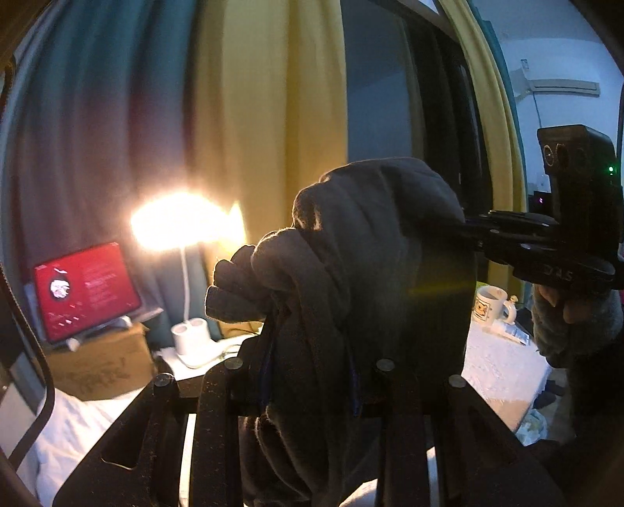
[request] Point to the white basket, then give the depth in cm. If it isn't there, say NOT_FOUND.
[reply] NOT_FOUND
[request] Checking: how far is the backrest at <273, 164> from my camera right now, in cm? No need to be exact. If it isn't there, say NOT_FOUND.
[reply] NOT_FOUND
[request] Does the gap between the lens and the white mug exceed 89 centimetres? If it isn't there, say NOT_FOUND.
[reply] no
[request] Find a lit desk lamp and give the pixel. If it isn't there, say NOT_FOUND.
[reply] <187, 233>
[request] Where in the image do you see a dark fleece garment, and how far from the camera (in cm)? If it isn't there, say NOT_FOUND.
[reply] <362, 249>, 12 centimetres
